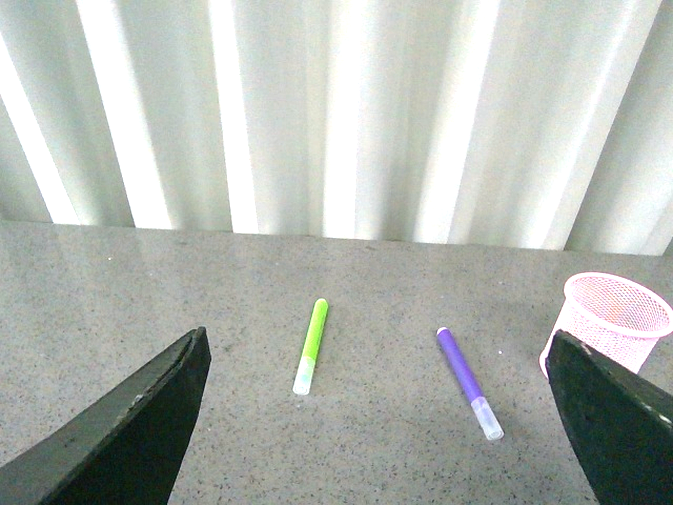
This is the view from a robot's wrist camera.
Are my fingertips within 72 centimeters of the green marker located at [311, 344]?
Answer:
yes
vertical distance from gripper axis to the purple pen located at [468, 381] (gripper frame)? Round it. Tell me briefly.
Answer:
Just 24 centimeters down.
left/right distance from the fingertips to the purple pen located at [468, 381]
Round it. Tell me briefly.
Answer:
Roughly 12 centimeters right.
